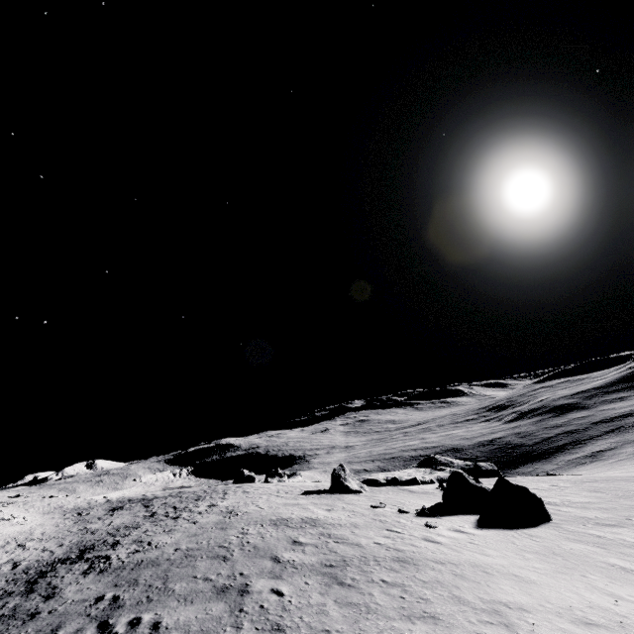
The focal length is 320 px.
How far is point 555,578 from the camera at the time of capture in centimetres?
1106

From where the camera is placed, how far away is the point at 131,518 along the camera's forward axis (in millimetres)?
28359

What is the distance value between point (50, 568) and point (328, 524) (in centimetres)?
1672

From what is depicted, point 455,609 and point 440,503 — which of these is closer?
point 455,609

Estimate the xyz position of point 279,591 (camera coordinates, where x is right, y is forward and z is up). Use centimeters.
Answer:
(-125, 1068, -926)

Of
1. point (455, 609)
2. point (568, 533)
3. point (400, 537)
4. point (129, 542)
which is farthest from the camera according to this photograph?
point (129, 542)

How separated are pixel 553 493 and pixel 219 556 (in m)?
30.6

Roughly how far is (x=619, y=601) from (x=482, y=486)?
1523 cm

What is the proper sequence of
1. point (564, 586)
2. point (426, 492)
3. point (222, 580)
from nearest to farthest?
point (564, 586)
point (222, 580)
point (426, 492)

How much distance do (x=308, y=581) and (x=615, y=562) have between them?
41.2 ft

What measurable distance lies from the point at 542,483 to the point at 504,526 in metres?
22.7

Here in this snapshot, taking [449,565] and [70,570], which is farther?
[70,570]

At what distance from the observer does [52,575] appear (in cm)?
1723

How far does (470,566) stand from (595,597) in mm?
3579

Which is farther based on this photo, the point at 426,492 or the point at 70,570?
the point at 426,492

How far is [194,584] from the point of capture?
39.9 feet

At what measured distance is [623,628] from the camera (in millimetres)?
7996

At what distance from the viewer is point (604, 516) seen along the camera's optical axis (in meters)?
20.9

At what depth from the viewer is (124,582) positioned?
13781mm

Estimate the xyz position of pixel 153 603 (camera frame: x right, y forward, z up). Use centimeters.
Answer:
(-581, 1123, -1016)

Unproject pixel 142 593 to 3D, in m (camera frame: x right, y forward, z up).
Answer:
(-6.76, 12.25, -10.70)

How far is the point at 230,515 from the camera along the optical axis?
22.2m

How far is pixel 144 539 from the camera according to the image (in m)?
20.3
